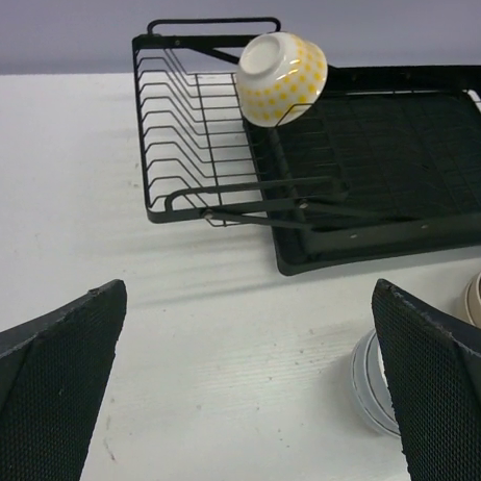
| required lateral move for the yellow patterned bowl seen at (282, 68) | right |
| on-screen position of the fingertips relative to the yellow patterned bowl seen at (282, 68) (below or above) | below |
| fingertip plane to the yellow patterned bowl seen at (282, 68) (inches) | 14 |
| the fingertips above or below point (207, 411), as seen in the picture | above |
